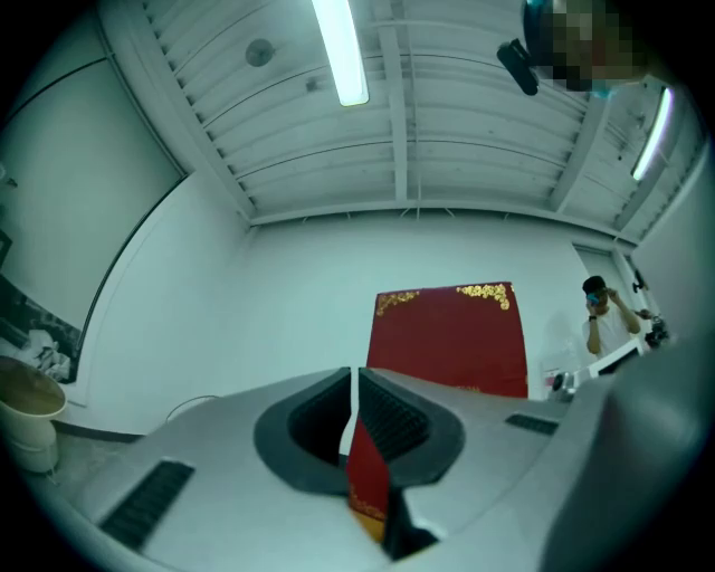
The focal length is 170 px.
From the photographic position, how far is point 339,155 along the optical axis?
132.2cm

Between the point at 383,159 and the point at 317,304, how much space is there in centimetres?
140.9

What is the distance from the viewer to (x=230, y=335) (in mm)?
1282

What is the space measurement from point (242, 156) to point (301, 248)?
3.956ft

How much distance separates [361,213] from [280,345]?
5.045 feet

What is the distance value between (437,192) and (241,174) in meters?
2.134

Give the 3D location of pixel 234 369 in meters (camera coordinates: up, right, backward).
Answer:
(-0.682, -1.006, -1.118)

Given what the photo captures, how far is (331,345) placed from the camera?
1.118 m

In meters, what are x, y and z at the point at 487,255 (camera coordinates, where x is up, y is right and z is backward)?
(0.274, 1.157, -1.267)

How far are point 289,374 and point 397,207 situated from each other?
5.627 ft

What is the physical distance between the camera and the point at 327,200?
1717 millimetres

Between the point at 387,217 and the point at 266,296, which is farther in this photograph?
the point at 387,217

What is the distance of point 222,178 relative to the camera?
1350 millimetres

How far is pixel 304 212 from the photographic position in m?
1.738

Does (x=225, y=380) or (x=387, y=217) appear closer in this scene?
(x=225, y=380)

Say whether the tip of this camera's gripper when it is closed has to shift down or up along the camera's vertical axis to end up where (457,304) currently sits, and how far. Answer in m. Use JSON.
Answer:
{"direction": "up", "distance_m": 0.032}

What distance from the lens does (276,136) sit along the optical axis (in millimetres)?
1163

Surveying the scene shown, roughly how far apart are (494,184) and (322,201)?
183.2cm

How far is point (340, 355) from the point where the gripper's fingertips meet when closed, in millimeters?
1052

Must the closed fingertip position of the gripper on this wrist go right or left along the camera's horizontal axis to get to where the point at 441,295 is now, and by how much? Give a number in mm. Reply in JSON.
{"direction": "right", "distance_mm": 96}

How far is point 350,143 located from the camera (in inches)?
47.77

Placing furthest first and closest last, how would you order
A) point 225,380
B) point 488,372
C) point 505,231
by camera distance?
point 505,231
point 225,380
point 488,372

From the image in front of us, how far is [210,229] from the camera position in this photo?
1381mm

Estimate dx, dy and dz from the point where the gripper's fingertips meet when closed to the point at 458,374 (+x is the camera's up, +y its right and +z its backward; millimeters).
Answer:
(-41, 100, -41)

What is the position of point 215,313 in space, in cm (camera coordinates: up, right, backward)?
(-28.3, -146.6, -143.0)

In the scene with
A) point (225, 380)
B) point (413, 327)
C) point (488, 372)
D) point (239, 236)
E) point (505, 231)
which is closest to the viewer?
point (488, 372)

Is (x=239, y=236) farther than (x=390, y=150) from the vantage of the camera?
Yes
